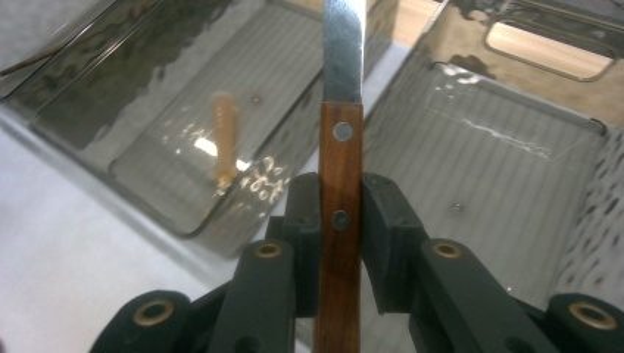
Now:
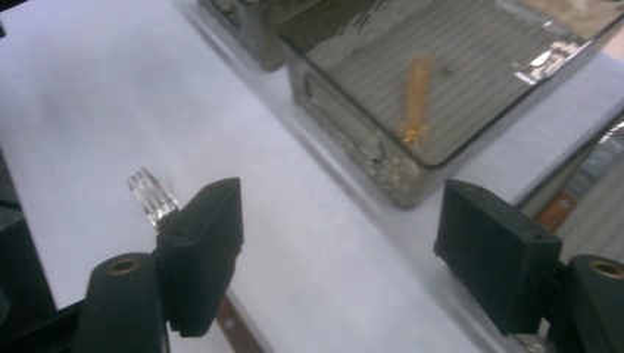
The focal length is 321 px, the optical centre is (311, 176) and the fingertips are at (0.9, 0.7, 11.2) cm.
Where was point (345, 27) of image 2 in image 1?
[146, 86]
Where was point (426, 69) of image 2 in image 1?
[225, 110]
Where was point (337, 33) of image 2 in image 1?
[139, 93]
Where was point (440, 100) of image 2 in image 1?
[252, 133]
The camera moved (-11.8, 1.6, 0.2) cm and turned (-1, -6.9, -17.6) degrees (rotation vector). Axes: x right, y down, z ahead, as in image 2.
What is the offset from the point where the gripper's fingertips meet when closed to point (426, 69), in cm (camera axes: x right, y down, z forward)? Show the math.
In image 1: (225, 110)
Lens distortion: small
Without the rotation = (225, 110) rotated by (1, 6.9, 17.6) degrees = (289, 89)
Parallax in x = 289 - 426 = -137 px
Pixels from centre = 289 - 311 = -22 px
Depth = (focal length × move right - pixels from centre × move ahead) / parallax = (321 × (-11.8) - (-22) × 0.2) / (-137) = (-3787.8 - (-4.4)) / (-137) = -3783.4 / (-137) = 27.6 cm
Right of the camera = (x - centre x) × depth / focal length = (426 - 311) × 27.6 / 321 = 9.9 cm
Down from the camera = (y - centre y) × depth / focal length = (69 - 176) × 27.6 / 321 = -9.2 cm
From the fingertips = (right, down, depth) - fingertips = (9.9, -9.2, 27.6) - (0.9, 0.7, 11.2) = (9.0, -9.9, 16.4) cm
Between the fingers? no
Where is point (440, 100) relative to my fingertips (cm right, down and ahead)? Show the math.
In image 1: (252, 133)
Lens distortion: small
Without the rotation = (252, 133) rotated by (1, 6.9, 17.6) degrees = (307, 118)
Parallax in x = 307 - 440 = -133 px
Pixels from centre = 307 - 311 = -4 px
Depth = (focal length × move right - pixels from centre × move ahead) / parallax = (321 × (-11.8) - (-4) × 0.2) / (-133) = (-3787.8 - (-0.8)) / (-133) = -3787 / (-133) = 28.5 cm
Right of the camera = (x - centre x) × depth / focal length = (440 - 311) × 28.5 / 321 = 11.5 cm
Down from the camera = (y - centre y) × depth / focal length = (100 - 176) × 28.5 / 321 = -6.7 cm
From the fingertips = (right, down, depth) - fingertips = (11.5, -6.7, 28.5) - (0.9, 0.7, 11.2) = (10.6, -7.4, 17.3) cm
Between the fingers? no
